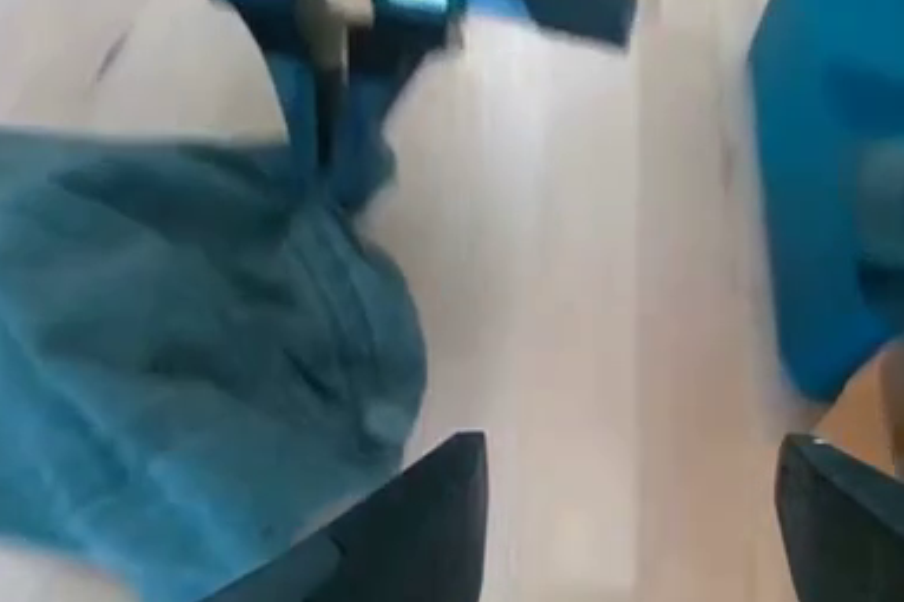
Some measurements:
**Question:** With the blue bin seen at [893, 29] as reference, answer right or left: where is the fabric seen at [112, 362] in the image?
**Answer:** left

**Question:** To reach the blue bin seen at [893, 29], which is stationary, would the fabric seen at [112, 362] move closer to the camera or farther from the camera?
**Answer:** farther

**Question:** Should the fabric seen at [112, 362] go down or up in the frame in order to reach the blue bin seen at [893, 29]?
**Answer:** up

